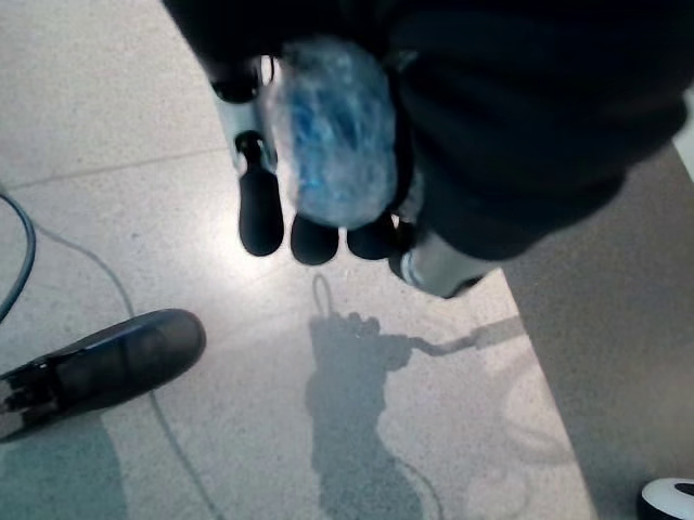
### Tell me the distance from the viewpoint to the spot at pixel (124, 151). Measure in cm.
40.0

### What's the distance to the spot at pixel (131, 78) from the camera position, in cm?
42.4

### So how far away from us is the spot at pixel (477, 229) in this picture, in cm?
10.0

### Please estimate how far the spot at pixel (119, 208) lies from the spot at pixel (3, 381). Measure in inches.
7.8

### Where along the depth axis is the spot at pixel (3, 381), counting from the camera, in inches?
11.1

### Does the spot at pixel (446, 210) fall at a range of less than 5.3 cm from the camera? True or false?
False.

